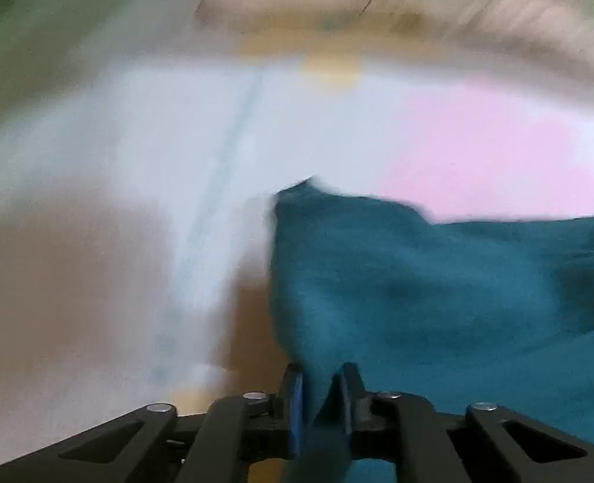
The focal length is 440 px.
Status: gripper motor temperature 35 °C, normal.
> Determine whether pixel (x=295, y=157) is positioned farther from the camera than the spot at (x=91, y=249). Reply YES or NO.
YES
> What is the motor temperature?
35 °C
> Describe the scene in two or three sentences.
A black gripper reaches in from the bottom of the view, over the edge of a piece of teal fabric. The fabric lies on a pale surface with blurry pink and yellow patches. Soft brownish shadows fall across the left side.
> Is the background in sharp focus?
No, it's blurry
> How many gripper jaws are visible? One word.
Two
